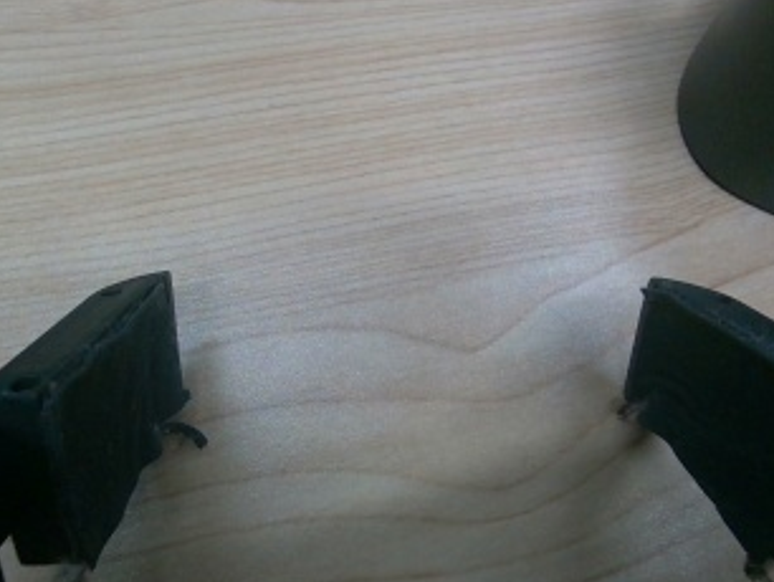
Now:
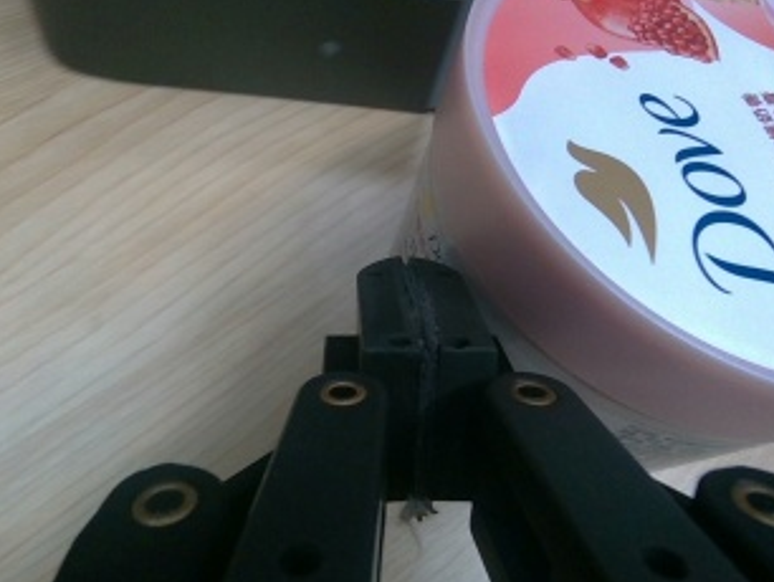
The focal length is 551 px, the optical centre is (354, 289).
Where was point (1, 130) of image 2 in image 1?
[647, 258]
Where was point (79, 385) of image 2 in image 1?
out of view
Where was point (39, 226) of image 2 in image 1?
hidden
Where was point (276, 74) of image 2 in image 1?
out of view
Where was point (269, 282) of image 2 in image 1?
out of view
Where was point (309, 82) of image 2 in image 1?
out of view
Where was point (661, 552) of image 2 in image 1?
on the gripper
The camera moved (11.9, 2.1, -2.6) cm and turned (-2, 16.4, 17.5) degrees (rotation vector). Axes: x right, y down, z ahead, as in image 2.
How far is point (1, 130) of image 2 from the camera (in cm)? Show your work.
In image 1: (647, 258)
Lens distortion: small
Without the rotation = (647, 258) rotated by (2, -16.4, -17.5) degrees = (447, 186)
Disparity in x = 447 - 1 = 446 px
Pixels from centre = 447 - 354 = 93 px
Depth = (focal length × move right - pixels from centre × move ahead) / disparity = (551 × 11.9 - 93 × (-2.6)) / 446 = (6556.9 - (-241.8)) / 446 = 6798.7 / 446 = 15.2 cm
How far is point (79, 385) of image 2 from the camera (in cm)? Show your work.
In image 1: out of view, so can't triangulate
Depth by eye ≈ 12.2 cm
